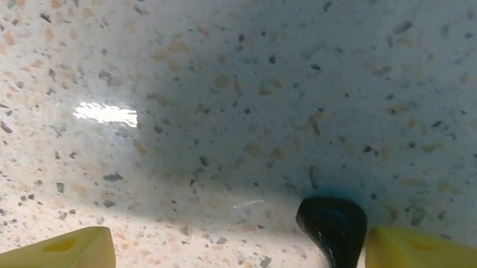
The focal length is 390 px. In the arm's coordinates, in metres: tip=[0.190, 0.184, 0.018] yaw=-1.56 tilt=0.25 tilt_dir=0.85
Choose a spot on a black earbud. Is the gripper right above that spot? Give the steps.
Black earbud: pixel (335, 240)
Going straight down, the gripper lands at: (245, 224)
Error right in the picture: about 0.022 m
Error up in the picture: about 0.003 m
Picture right, in the arm's axes = (cos(yaw), sin(yaw)) = (cos(-1.56), sin(-1.56)) = (0.011, -1.000)
Picture up, in the arm's axes = (-sin(yaw), cos(yaw)) = (1.000, 0.011)
Move = error right * picture right + error up * picture up = 0.022 * (0.011, -1.000) + 0.003 * (1.000, 0.011) = (0.003, -0.022) m
New position = tip + move = (0.190, 0.184) + (0.003, -0.022) = (0.193, 0.162) m
Distance to move = sqrt(0.003^2 + (-0.022)^2) = 0.022 m
Lined up (within 0.02 m)? 0.022 >= 0.02, so no
